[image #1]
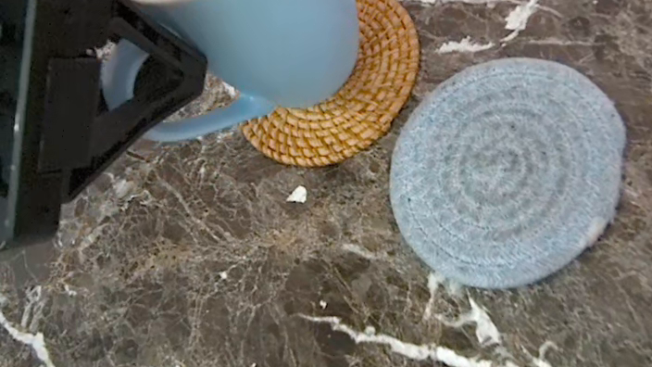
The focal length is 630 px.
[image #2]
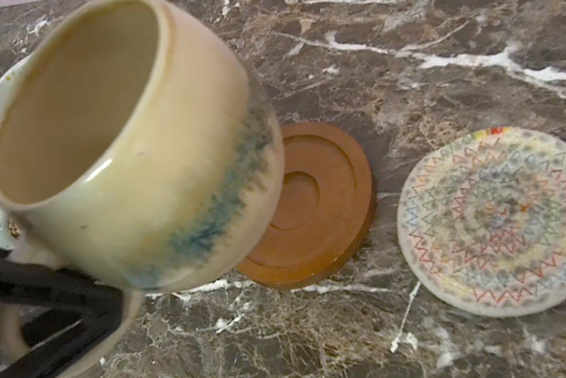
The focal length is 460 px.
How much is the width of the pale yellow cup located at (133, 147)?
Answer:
The breadth of the pale yellow cup located at (133, 147) is about 11.3 cm.
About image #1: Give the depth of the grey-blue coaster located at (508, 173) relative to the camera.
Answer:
The grey-blue coaster located at (508, 173) sits 28.0 cm from the camera.
